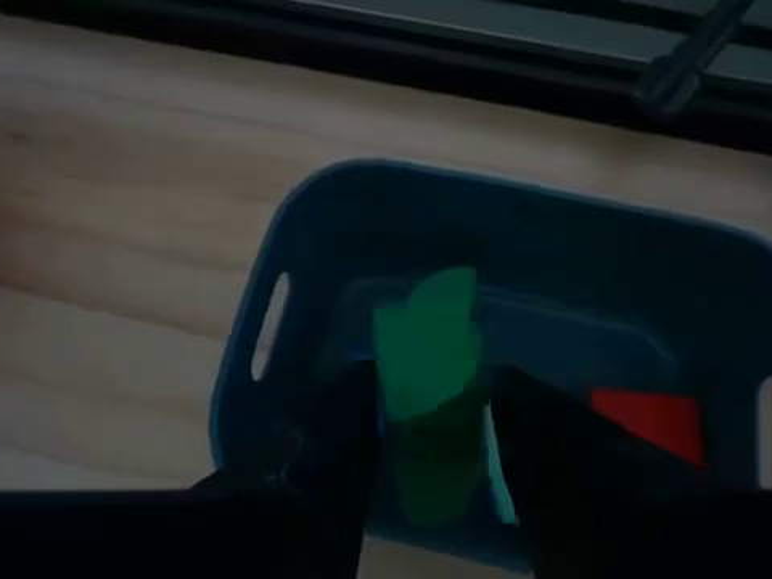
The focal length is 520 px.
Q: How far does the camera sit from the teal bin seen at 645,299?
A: 184 mm
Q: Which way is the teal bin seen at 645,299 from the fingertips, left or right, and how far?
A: right: 79 mm
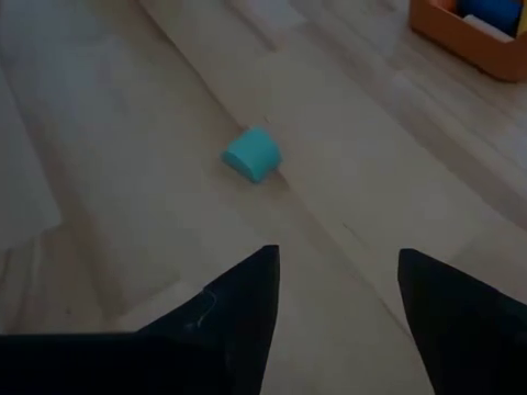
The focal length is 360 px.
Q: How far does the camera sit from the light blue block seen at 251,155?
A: 252 mm
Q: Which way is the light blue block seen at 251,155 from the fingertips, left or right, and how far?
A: left: 52 mm
